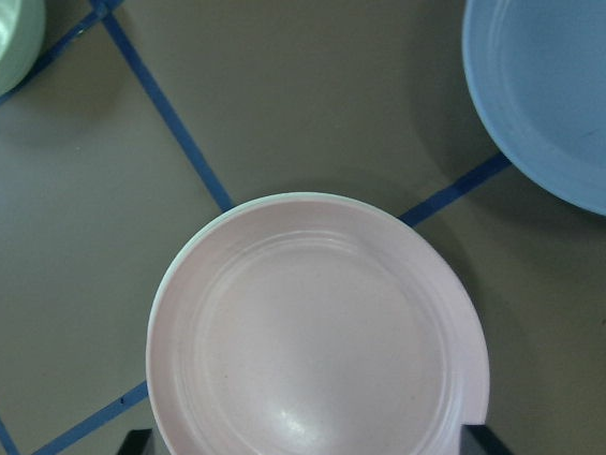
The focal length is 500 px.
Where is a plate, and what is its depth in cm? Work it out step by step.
Pixel: (319, 367)
Opposite edges: (147, 354), (486, 354)
Span in pixels = 486 − 147 = 339 px
True span ≈ 20.1 cm
Distance from the camera = focal length × true span / span in pixels = 500 × 20.1 / 339 = 29.6 cm
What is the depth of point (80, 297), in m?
0.359
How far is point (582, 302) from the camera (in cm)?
29.0
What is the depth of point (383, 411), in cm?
30.8
